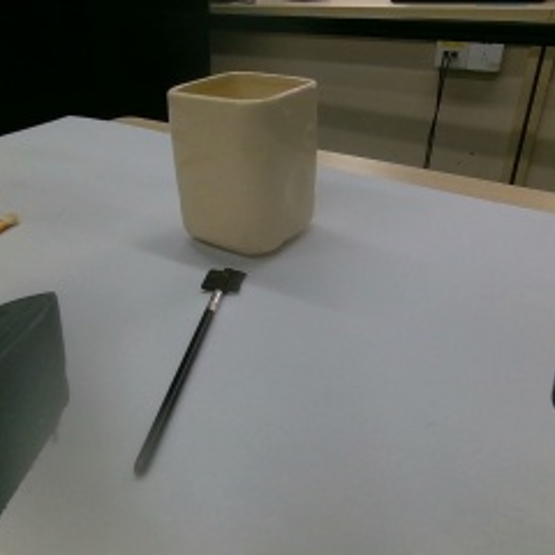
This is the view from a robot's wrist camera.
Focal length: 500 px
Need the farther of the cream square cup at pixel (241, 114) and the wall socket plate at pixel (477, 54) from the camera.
The wall socket plate.
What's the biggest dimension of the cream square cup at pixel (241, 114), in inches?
5.4 inches.
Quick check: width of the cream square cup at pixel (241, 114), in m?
0.098 metres.
